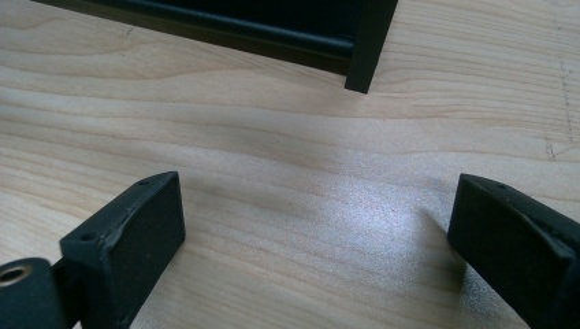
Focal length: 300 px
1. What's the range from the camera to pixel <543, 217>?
I'd say 6.7 centimetres.
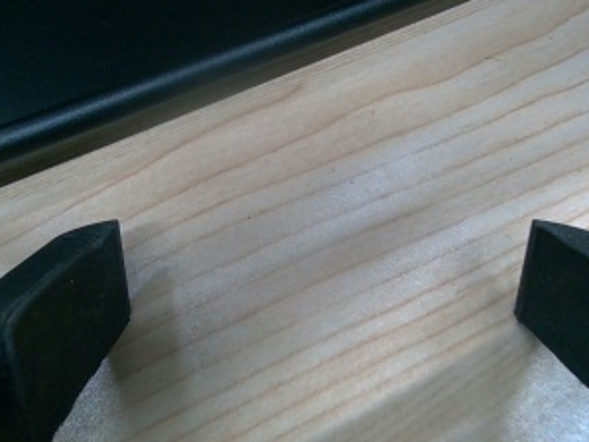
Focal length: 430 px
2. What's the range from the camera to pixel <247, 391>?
I'd say 8.8 centimetres.
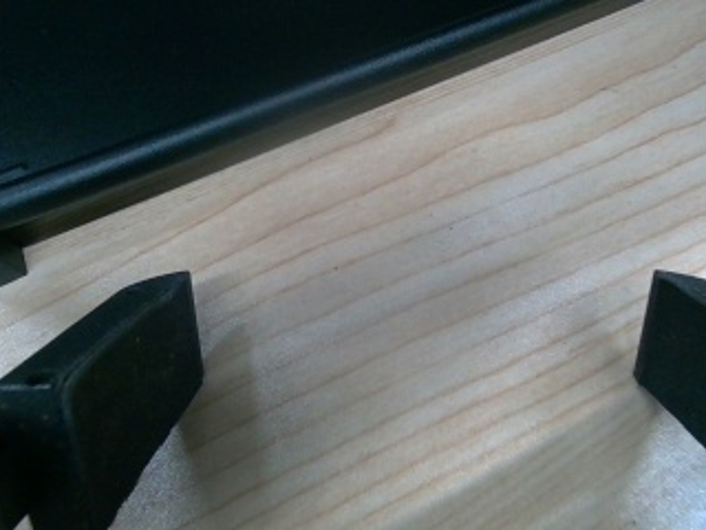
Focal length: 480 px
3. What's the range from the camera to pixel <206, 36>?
I'd say 11.6 centimetres.
